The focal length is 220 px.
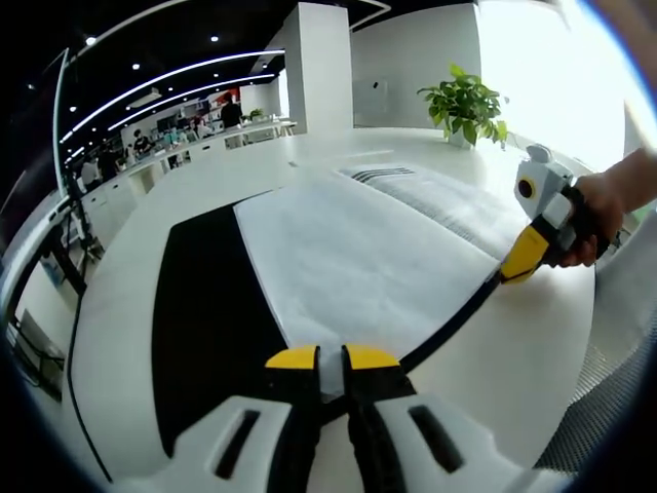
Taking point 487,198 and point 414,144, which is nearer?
point 487,198

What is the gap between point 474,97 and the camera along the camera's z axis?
1.775 ft

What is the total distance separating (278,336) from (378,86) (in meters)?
3.576

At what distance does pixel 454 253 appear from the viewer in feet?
0.571

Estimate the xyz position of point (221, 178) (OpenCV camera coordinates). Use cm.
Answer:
(-26.4, -16.3, 45.1)

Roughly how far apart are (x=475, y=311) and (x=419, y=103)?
3055 millimetres

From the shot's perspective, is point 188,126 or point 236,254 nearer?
point 236,254

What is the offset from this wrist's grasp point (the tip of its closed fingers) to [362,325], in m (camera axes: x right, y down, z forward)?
(0.017, -0.008, 0.017)

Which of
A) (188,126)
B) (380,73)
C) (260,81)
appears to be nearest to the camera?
(380,73)

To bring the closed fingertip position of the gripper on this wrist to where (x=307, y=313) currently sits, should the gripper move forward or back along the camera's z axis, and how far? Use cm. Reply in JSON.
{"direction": "forward", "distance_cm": 2.8}

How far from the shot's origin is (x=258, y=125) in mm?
2448

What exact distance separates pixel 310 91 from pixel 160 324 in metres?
2.919

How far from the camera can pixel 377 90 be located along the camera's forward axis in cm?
263.5

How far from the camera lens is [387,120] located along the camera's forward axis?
110.09 inches

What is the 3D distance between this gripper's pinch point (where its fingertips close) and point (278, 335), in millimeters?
42

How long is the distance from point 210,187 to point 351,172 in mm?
302

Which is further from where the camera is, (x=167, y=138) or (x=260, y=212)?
(x=167, y=138)

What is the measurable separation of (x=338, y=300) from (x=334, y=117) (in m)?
3.028

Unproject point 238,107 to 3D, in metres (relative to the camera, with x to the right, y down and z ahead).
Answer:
(-1.908, -2.857, 3.470)

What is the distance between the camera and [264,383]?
0.071 metres

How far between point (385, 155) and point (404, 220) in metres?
0.352

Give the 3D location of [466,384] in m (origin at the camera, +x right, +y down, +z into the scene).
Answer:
(0.081, 0.083, 0.091)

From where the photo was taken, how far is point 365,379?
0.074 metres

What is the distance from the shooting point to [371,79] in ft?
8.617

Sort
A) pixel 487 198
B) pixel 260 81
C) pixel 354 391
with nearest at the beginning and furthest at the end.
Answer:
1. pixel 354 391
2. pixel 487 198
3. pixel 260 81

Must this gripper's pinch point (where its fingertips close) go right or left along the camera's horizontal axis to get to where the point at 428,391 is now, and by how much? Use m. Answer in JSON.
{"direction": "right", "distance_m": 0.052}

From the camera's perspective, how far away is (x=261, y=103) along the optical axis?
5.561m
